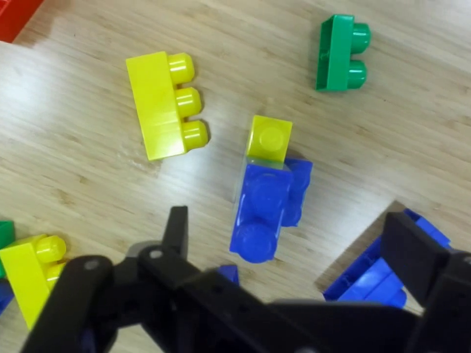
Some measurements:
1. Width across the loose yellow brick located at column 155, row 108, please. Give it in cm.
Roughly 6.1 cm
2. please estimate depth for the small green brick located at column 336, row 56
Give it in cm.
Roughly 31.4 cm
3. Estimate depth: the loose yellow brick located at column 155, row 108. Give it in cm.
Roughly 33.2 cm
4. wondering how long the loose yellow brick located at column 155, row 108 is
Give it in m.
Roughly 0.094 m
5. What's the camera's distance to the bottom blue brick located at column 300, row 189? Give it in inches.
Roughly 12.8 in
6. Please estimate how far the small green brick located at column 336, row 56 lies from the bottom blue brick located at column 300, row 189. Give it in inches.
Roughly 4.8 in
